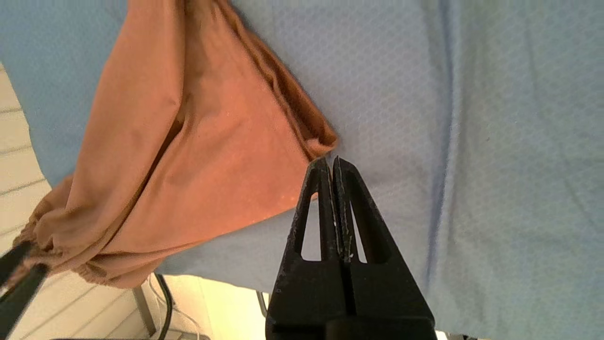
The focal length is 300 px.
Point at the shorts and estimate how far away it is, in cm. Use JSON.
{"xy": [189, 156], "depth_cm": 32.5}
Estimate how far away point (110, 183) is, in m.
0.34
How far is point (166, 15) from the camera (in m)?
0.27
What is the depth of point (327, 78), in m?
0.28
